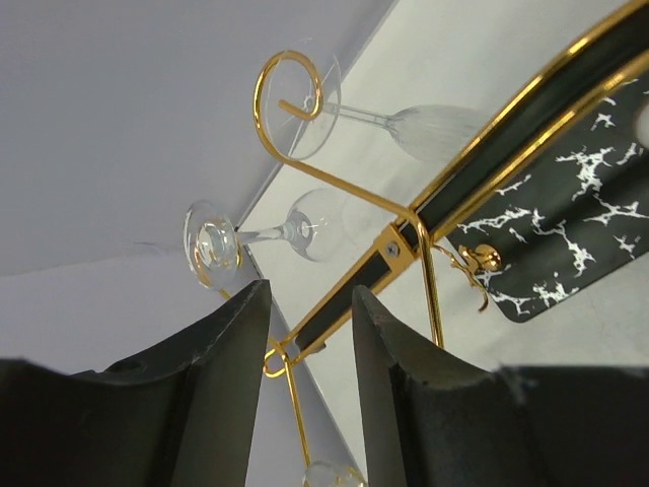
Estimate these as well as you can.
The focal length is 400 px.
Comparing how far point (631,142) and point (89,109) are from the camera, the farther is point (89,109).
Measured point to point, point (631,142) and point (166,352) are 372 mm apart.
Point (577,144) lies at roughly 335 mm from the camera.
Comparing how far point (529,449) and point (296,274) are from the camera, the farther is point (296,274).
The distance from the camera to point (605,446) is 29 mm.
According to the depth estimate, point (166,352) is 82 mm from the camera.
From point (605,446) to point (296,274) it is 617 mm.
